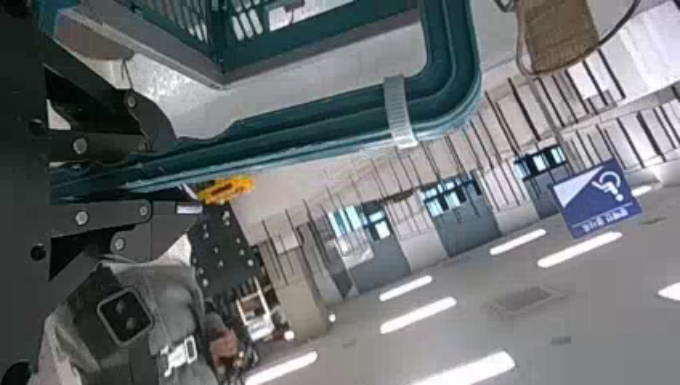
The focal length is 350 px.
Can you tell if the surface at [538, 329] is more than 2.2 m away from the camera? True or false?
True

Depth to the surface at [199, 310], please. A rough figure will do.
Approx. 113 cm

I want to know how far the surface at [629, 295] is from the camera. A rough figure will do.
Approx. 330 cm

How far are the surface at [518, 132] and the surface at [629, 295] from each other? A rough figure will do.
Approx. 238 cm

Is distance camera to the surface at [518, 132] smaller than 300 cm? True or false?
False

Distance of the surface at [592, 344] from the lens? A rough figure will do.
Approx. 283 cm

